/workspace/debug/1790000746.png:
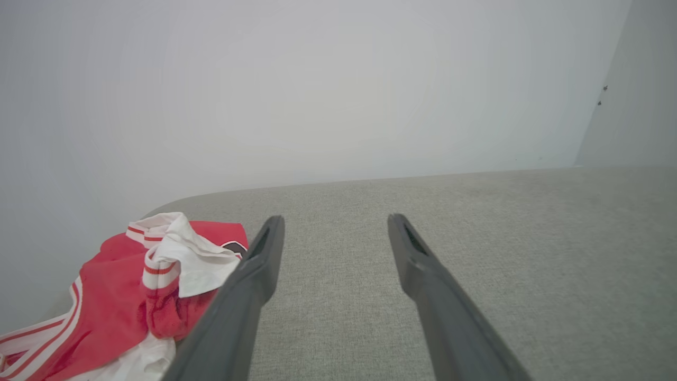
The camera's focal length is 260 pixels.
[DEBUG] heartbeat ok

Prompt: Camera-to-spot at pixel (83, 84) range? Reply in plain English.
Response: Estimated at 0.520 m.

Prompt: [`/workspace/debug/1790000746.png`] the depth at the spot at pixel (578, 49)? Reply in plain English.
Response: 0.551 m or so.

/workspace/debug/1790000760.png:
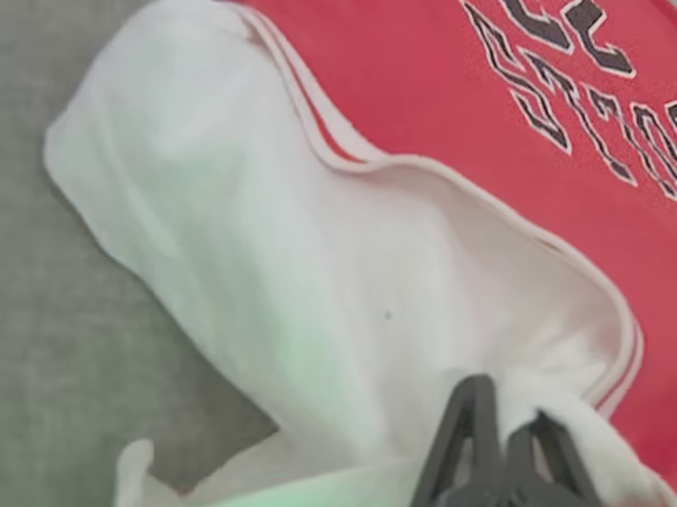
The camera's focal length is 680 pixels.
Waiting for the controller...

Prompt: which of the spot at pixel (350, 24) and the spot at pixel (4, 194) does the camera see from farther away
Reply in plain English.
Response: The spot at pixel (350, 24) is farther.

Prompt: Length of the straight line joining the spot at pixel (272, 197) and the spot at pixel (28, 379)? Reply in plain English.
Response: Best guess: 0.062 m.

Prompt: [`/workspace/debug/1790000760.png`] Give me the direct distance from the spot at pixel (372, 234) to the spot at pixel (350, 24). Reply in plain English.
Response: Somewhere around 0.104 m.

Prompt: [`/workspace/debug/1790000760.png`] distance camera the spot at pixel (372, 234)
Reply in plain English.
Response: Roughly 0.176 m from the viewpoint.

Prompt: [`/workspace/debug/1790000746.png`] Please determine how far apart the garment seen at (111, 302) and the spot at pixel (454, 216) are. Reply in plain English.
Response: Looks like 0.373 m.

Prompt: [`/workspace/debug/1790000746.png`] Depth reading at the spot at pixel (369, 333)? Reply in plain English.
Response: Its depth is about 0.216 m.

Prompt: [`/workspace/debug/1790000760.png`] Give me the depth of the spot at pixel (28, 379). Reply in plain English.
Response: Somewhere near 0.152 m.

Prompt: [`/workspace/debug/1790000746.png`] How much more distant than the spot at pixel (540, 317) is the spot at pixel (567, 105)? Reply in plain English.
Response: The gap is 0.398 m.

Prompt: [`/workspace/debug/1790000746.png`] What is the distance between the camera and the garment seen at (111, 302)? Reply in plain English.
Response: Roughly 0.214 m.

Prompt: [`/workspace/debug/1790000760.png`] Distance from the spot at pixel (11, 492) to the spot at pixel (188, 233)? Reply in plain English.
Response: approx 0.062 m

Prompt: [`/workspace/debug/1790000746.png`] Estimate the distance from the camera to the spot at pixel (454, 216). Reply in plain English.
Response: Approximately 0.341 m.

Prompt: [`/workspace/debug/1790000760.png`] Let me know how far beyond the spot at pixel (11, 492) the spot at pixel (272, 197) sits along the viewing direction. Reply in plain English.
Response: It's 0.023 m deeper.

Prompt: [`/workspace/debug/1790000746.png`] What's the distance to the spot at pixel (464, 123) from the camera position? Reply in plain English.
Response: 0.615 m from the camera.

